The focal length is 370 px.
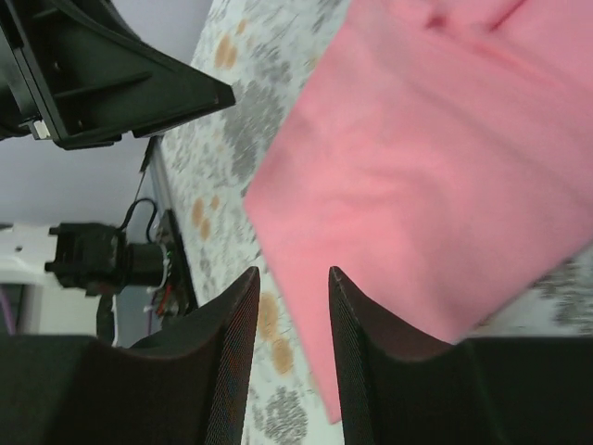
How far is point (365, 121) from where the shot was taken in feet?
0.828

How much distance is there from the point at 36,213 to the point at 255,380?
2.144ft

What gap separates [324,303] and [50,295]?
2.900 m

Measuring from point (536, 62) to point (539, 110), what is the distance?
24 mm

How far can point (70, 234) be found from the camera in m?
0.440

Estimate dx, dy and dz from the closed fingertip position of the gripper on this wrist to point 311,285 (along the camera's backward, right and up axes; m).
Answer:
(-0.127, 0.013, -0.025)

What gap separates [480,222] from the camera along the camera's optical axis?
180 mm

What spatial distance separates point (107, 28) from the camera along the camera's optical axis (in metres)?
0.186

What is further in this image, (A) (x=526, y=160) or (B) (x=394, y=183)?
(B) (x=394, y=183)

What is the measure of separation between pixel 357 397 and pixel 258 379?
26.6cm

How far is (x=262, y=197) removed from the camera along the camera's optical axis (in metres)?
0.343

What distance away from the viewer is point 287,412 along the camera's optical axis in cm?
28.1

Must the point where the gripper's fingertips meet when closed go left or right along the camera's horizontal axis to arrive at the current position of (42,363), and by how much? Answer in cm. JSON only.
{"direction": "left", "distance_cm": 2.2}

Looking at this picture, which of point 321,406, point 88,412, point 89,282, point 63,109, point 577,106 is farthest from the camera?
point 89,282

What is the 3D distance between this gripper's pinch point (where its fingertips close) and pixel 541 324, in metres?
0.108

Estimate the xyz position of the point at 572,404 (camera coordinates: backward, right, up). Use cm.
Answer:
(-3.0, 2.3, -1.5)

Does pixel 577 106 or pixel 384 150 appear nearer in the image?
pixel 577 106

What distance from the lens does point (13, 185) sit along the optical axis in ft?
2.197

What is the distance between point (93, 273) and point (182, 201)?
0.160 meters

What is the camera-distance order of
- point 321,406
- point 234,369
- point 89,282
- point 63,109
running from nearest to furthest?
point 234,369, point 63,109, point 321,406, point 89,282

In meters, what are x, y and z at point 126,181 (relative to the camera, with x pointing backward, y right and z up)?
(-0.758, -0.357, 0.095)

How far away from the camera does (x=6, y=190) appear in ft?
2.197

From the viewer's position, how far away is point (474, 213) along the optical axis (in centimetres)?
18.2

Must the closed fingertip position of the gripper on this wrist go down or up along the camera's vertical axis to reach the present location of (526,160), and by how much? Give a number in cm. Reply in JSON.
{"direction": "up", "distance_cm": 4.9}

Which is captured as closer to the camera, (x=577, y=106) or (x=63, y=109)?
(x=577, y=106)

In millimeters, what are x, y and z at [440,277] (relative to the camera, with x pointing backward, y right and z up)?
(-193, 76, -27)

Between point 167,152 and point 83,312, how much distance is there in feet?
7.949
